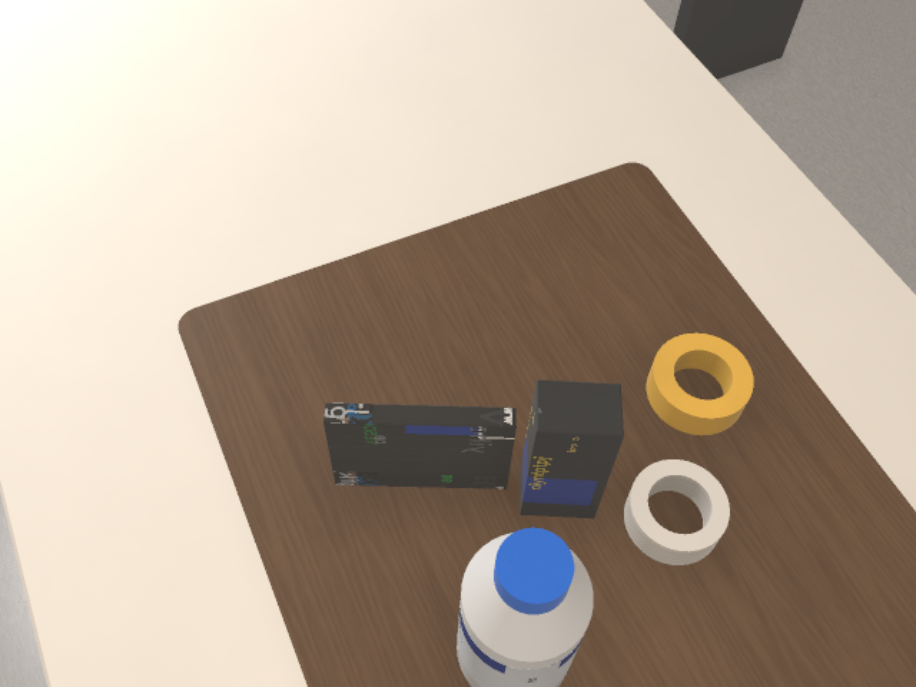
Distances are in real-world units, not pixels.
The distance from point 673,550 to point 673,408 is 8 centimetres.
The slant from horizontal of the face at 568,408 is 0 degrees.
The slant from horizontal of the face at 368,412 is 1 degree.
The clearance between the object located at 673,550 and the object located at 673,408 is 3 centimetres.
